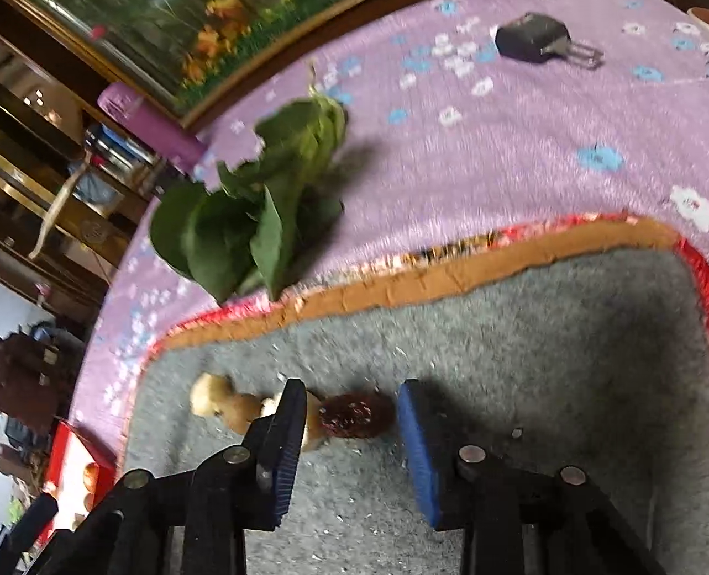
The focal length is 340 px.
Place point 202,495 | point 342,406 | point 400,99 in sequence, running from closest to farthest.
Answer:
point 202,495, point 342,406, point 400,99

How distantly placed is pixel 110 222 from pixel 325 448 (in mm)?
1231

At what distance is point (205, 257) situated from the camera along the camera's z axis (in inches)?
7.83

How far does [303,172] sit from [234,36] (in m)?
1.244

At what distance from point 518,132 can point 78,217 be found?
4.248ft

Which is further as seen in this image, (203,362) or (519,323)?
(203,362)

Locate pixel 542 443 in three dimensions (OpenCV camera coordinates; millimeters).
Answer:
(63, 51, 92)

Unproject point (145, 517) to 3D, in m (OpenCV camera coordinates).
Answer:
(-0.046, 0.050, 0.051)

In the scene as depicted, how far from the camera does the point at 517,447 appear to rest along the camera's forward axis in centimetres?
9.7

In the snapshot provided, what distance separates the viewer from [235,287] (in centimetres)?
21.6

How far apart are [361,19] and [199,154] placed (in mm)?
806

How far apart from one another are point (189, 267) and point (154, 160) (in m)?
1.514

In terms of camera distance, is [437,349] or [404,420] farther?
[437,349]

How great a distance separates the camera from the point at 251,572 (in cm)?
12.0

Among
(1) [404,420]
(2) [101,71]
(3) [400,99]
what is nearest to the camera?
(1) [404,420]

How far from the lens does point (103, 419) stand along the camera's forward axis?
1.012ft

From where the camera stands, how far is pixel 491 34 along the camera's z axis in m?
0.238

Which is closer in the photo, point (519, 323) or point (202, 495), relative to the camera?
point (202, 495)

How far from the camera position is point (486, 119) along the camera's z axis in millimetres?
188

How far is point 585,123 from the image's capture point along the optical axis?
0.144 m

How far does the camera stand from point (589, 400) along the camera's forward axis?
0.291 ft

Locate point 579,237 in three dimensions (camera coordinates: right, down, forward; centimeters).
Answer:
(8.3, -2.0, 10.5)

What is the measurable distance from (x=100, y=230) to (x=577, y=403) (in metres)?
1.318
